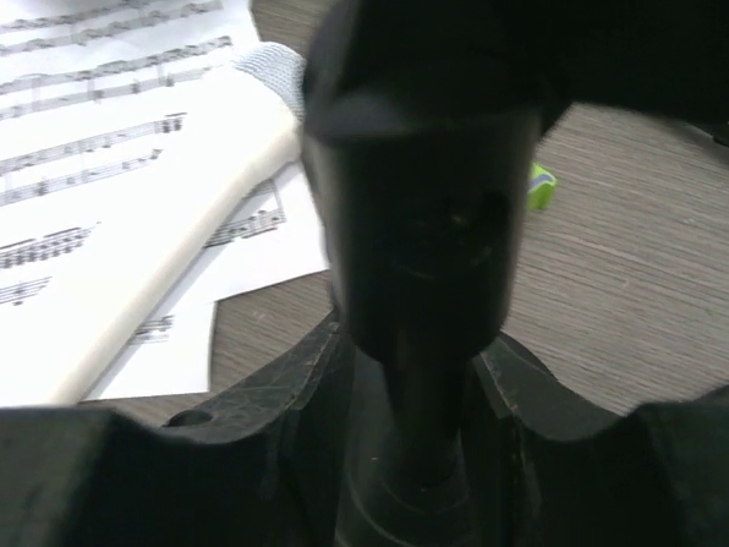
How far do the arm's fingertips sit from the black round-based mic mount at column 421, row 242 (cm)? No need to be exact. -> About 8 centimeters
